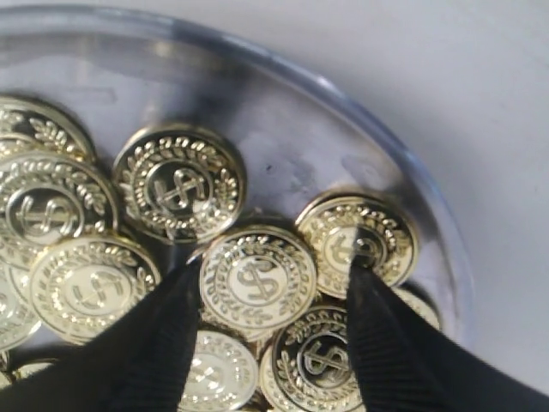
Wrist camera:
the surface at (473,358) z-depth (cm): 7.7
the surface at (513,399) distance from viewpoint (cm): 6.2
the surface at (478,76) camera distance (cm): 10.8
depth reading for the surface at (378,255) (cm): 12.0
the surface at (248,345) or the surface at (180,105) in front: surface at (180,105)
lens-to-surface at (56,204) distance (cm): 10.9
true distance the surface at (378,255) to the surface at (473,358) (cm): 4.5
